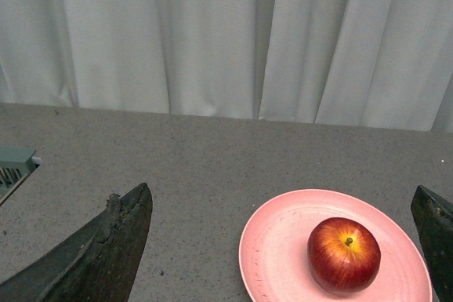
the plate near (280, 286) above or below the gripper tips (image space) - below
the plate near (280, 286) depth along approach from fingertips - 15.0 cm
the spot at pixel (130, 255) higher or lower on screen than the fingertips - lower
